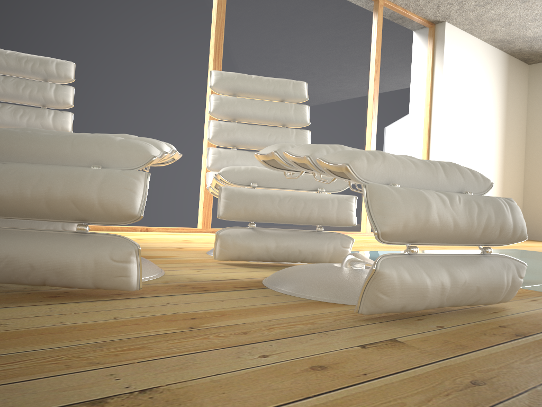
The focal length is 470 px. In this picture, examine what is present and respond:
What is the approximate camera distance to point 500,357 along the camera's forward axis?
2.67 feet

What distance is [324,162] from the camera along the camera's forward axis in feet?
3.78

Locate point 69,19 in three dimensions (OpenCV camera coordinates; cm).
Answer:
(-128, -108, 298)

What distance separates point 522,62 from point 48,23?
20.0 ft

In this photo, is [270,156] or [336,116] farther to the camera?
[336,116]

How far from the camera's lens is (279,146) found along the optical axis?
1.39 meters

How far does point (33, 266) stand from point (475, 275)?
104cm

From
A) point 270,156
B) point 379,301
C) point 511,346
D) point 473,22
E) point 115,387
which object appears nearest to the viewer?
point 115,387

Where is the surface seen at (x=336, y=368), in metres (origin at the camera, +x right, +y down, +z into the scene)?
(0.10, 0.27, 0.71)

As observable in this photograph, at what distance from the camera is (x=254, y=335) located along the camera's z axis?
2.80 feet

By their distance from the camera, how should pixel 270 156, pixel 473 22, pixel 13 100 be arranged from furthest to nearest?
pixel 473 22, pixel 13 100, pixel 270 156

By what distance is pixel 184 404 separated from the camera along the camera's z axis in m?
0.55

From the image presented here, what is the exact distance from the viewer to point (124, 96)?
321 cm

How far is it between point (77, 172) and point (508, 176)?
634 centimetres

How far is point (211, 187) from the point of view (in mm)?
2163

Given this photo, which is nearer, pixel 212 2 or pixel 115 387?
pixel 115 387

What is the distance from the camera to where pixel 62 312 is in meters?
0.93

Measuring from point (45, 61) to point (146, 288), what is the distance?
1813 mm

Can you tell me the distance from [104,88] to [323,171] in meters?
2.34

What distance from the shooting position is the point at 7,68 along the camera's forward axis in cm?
243

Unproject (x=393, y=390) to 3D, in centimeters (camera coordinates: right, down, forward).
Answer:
(16, 27, 63)

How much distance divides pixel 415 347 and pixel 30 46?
2.88 metres

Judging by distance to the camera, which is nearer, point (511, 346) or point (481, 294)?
point (511, 346)
